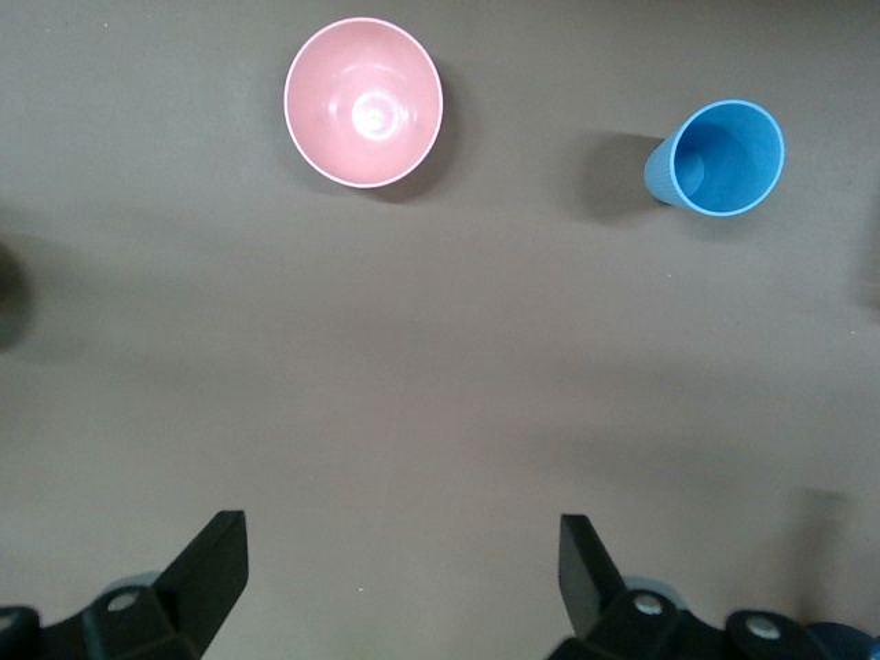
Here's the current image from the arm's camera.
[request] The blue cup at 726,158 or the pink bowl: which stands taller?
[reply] The blue cup
